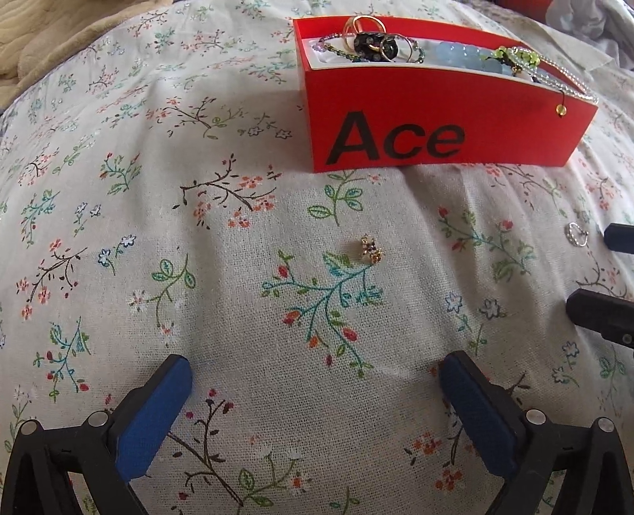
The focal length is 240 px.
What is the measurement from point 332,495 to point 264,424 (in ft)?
0.117

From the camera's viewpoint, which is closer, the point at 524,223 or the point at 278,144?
the point at 524,223

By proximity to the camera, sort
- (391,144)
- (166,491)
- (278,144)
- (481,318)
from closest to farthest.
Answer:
(166,491), (481,318), (391,144), (278,144)

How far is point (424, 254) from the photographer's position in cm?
12.1

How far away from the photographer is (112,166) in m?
0.152

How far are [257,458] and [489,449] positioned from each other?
7.5 cm

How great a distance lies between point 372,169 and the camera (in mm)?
144

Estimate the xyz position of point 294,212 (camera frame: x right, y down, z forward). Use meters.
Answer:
(-0.011, -0.024, 0.130)

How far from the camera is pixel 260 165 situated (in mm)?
146

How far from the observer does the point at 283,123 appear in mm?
163

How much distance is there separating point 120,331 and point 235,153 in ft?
0.362

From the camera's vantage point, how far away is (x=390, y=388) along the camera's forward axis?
0.313ft

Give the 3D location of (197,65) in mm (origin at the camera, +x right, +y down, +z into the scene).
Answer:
(-131, -219, 242)

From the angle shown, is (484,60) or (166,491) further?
(484,60)

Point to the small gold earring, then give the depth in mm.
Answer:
(371, 252), 121 mm

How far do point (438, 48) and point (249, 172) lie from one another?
0.140 meters

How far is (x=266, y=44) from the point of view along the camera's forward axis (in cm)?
26.2

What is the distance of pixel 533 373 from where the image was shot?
0.090 metres
